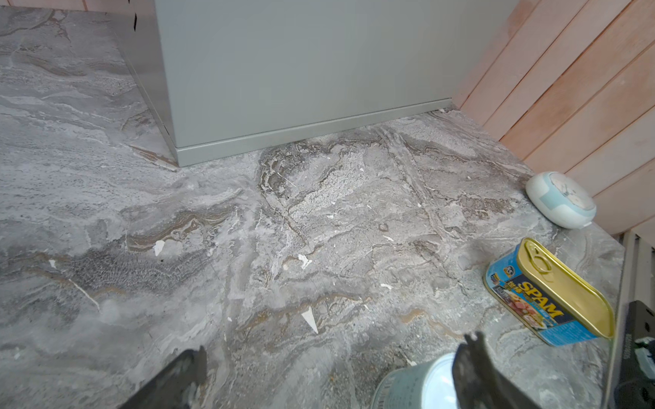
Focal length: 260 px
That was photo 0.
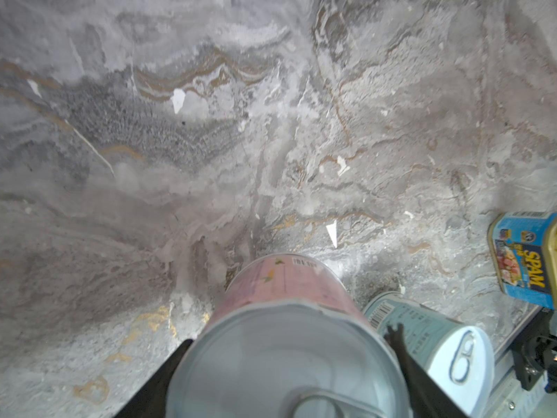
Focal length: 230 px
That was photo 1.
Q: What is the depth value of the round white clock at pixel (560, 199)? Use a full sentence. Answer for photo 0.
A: The range from the camera to the round white clock at pixel (560, 199) is 40.1 cm.
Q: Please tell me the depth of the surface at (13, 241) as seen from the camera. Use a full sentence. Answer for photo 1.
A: In camera coordinates, the surface at (13, 241) has a depth of 11.5 cm.
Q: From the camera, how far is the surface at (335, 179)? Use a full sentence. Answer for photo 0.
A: From the lens, the surface at (335, 179) is about 31.3 cm away.
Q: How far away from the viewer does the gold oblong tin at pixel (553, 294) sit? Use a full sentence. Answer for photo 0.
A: The camera is separated from the gold oblong tin at pixel (553, 294) by 24.4 cm.
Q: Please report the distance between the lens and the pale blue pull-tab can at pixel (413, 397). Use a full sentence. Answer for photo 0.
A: Seen from the camera, the pale blue pull-tab can at pixel (413, 397) lies at a depth of 14.4 cm.
